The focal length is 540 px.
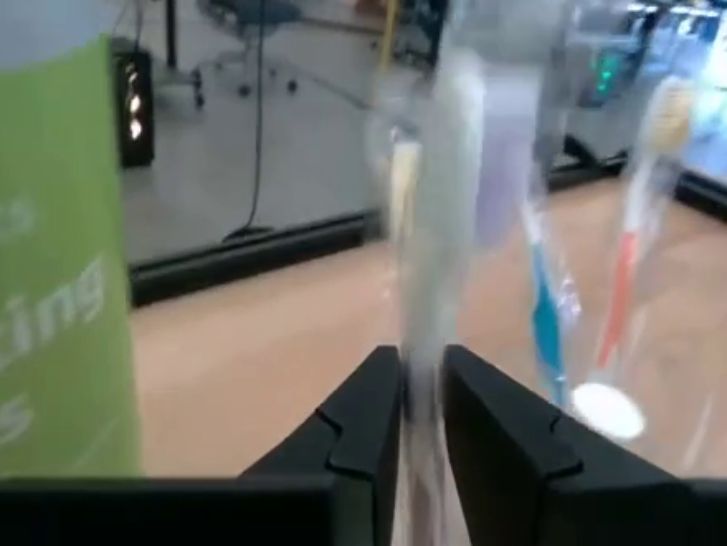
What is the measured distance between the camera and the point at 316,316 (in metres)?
0.328

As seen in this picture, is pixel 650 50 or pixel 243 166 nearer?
pixel 243 166

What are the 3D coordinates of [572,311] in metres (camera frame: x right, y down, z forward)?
(0.149, 0.028, 0.380)

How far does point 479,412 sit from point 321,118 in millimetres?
3203

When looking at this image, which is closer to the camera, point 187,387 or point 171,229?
point 187,387

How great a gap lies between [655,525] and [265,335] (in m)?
0.279

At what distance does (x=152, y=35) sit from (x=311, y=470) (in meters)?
3.409

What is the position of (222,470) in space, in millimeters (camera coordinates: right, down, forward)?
(-61, 85, 230)

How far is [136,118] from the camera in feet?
7.189

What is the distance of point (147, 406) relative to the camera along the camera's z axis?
25.2 cm

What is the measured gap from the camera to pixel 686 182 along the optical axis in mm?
618

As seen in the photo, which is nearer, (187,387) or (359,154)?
(187,387)

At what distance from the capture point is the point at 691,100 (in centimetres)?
20.9

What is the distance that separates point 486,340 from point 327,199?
199.5cm

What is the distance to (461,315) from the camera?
1.165 feet

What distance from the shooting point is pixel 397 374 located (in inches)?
3.57

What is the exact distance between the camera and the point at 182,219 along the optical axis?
6.444ft

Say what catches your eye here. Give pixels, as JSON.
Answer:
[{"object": "wrapped toothbrush", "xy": [450, 184]}]
